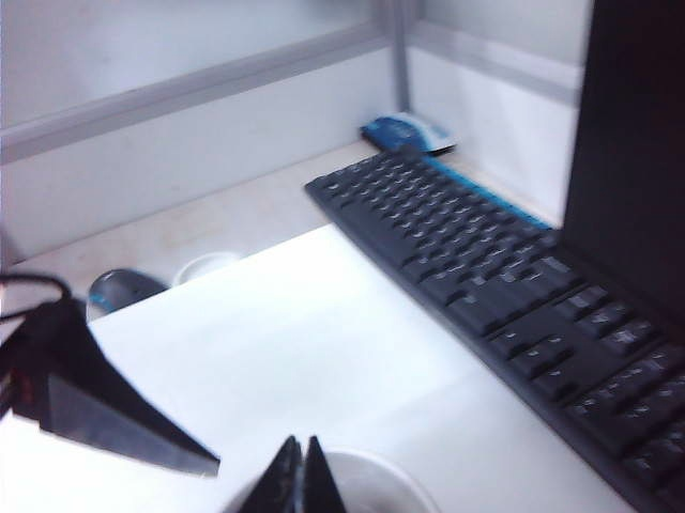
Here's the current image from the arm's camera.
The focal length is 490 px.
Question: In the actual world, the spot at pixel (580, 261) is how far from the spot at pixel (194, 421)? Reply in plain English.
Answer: Straight-line distance, the spot at pixel (580, 261) to the spot at pixel (194, 421): 27.6 cm.

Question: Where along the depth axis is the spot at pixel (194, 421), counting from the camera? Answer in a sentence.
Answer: From the viewpoint of this photo, the spot at pixel (194, 421) is 34.4 cm away.

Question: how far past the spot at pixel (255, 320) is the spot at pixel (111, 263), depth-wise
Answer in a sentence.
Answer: Measured from the camera, the spot at pixel (111, 263) sits behind the spot at pixel (255, 320) by 18.4 cm.

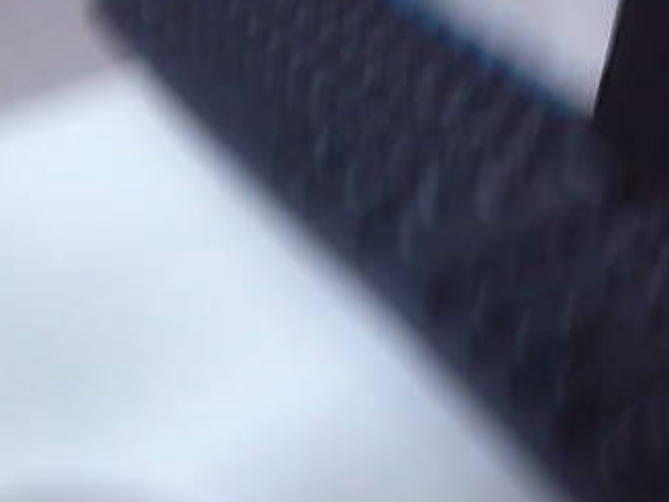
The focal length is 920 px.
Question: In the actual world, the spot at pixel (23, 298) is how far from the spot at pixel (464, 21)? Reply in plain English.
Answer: Straight-line distance, the spot at pixel (23, 298) to the spot at pixel (464, 21): 23.9 cm.

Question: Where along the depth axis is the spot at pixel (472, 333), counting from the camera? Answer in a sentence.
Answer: From the viewpoint of this photo, the spot at pixel (472, 333) is 31.2 cm away.

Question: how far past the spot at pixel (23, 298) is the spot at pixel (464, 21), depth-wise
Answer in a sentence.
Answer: Measured from the camera, the spot at pixel (464, 21) sits behind the spot at pixel (23, 298) by 9.0 cm.

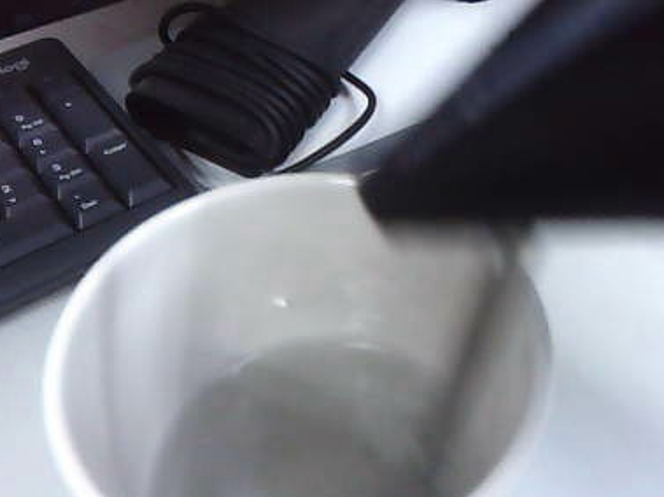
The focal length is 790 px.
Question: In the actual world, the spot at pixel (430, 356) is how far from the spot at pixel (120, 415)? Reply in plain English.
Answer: Straight-line distance, the spot at pixel (430, 356) to the spot at pixel (120, 415): 6.6 cm.

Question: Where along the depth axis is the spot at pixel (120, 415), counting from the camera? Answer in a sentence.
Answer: From the viewpoint of this photo, the spot at pixel (120, 415) is 14.7 cm away.

